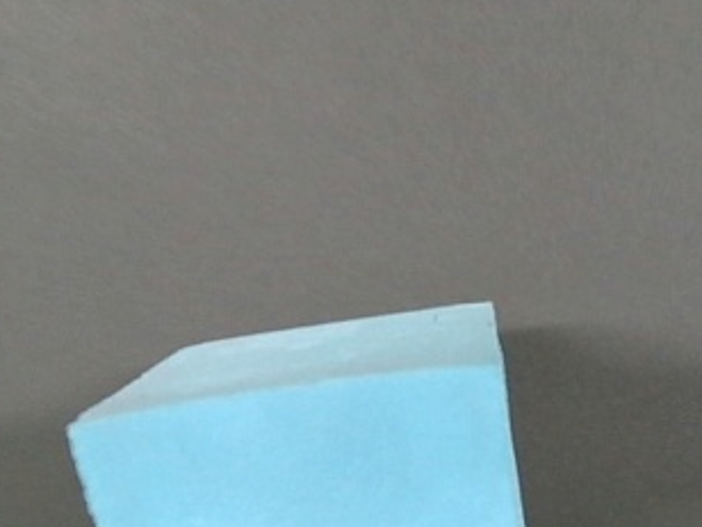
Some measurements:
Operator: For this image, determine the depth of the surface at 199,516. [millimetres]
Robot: 123mm
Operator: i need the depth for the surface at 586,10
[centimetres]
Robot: 20.3cm
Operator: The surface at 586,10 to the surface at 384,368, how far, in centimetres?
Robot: 11.9cm
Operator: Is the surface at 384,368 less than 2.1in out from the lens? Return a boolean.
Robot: false
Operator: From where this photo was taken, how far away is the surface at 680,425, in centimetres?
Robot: 20.8cm
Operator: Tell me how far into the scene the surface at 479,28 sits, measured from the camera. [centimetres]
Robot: 20.6cm
